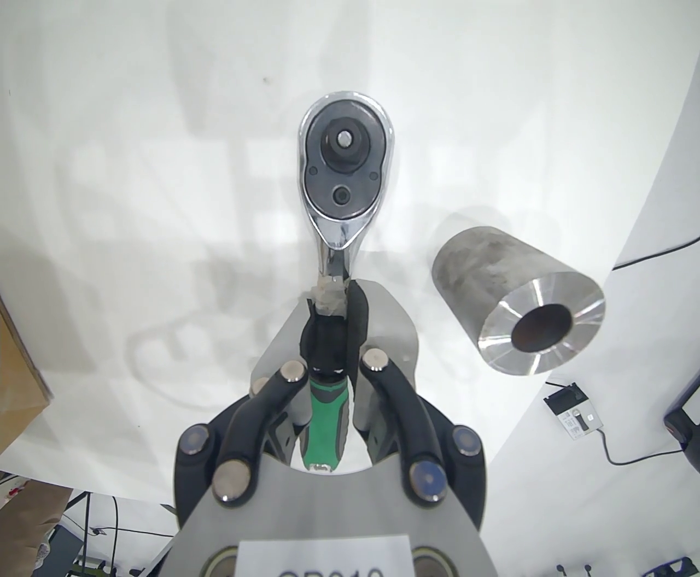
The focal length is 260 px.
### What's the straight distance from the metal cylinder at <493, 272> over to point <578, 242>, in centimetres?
Estimated: 6.9 centimetres.

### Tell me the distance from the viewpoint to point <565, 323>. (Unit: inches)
About 3.3 inches.

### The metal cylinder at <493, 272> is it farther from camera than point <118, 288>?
no

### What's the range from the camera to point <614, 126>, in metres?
About 0.093 metres.

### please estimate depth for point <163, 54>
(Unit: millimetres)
Maybe 83 millimetres.

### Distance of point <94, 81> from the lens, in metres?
Estimated at 0.086 metres.

